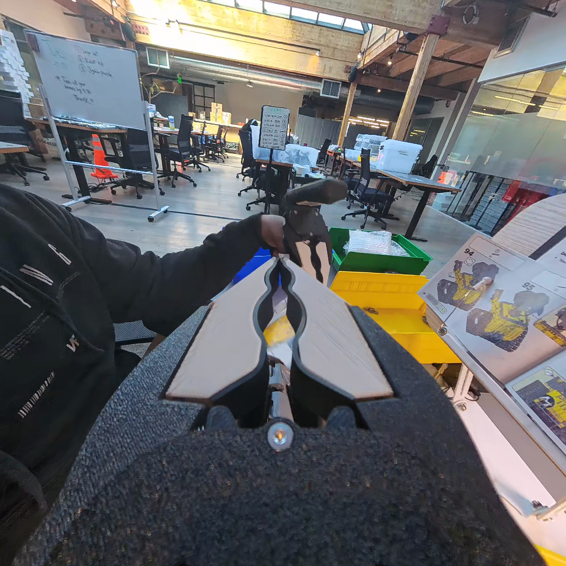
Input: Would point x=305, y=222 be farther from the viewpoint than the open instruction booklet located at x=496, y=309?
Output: Yes
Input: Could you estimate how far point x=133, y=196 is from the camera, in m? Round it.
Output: 3.45 m or so.
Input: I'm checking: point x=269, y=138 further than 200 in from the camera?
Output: No
